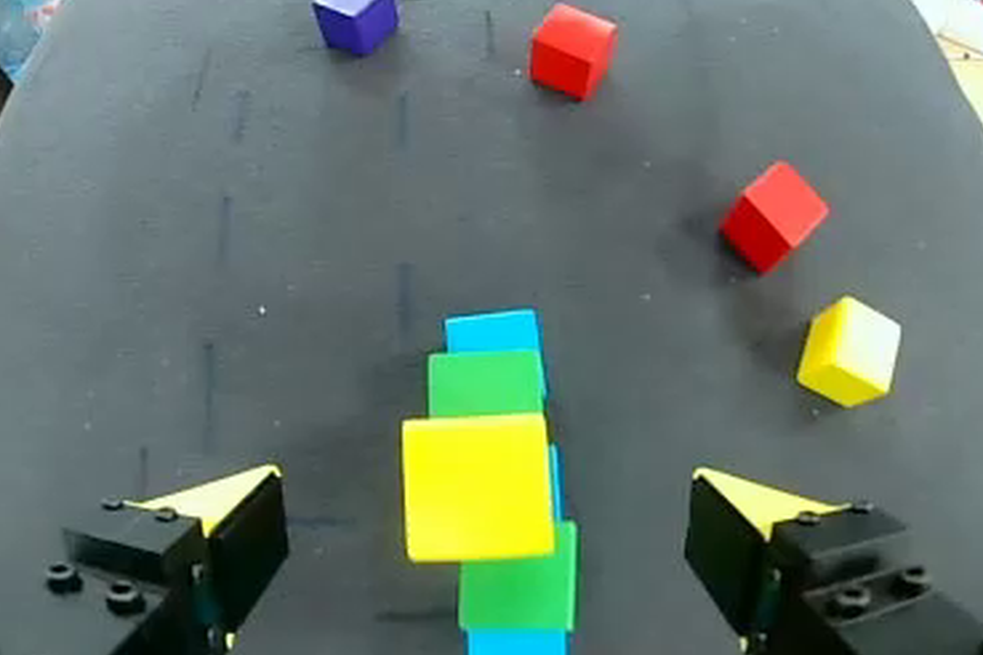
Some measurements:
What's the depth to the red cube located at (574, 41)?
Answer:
23.8 centimeters
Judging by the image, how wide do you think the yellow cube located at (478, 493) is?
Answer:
3.1 centimeters
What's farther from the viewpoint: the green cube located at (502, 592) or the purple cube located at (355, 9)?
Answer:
the purple cube
